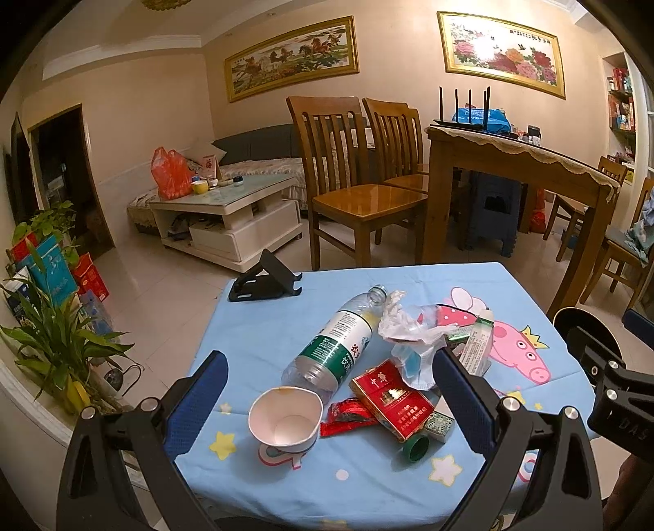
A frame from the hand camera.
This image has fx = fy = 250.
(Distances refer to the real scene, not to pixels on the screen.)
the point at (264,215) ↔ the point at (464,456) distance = 149cm
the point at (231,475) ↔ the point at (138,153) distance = 344cm
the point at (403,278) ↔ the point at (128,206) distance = 314cm
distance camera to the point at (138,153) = 211cm
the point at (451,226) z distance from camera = 178cm
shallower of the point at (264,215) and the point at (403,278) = the point at (403,278)
